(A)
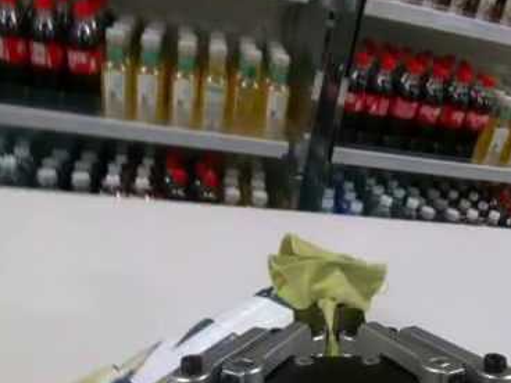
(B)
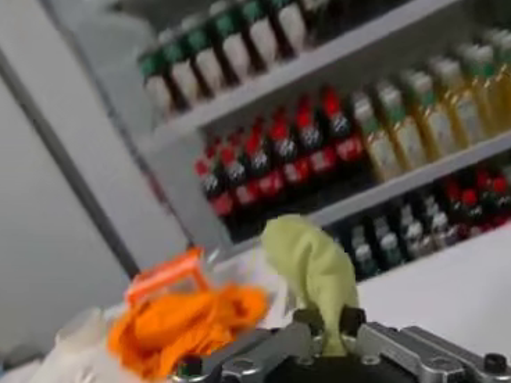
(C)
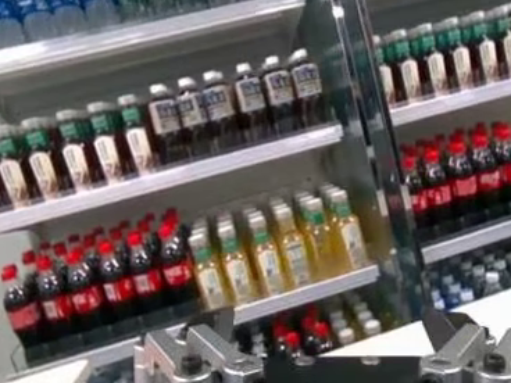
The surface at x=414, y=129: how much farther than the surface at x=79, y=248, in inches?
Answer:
10.5
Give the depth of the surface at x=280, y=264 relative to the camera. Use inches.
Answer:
44.5
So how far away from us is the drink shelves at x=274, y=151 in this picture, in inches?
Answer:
43.1
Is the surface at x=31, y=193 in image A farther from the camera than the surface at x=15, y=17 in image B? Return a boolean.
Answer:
false
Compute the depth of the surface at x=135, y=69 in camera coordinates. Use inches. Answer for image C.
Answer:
52.7
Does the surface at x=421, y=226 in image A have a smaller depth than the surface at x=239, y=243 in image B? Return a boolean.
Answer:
true
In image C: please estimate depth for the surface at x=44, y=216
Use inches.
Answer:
42.9
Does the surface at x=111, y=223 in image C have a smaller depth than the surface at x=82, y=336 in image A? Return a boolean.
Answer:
false
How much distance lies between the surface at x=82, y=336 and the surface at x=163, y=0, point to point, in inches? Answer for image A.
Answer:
42.7
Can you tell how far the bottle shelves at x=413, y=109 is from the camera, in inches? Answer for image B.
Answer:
43.0
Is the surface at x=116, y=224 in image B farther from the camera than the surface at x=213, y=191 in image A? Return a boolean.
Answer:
true
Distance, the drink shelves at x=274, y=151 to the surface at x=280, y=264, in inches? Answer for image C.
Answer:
10.9
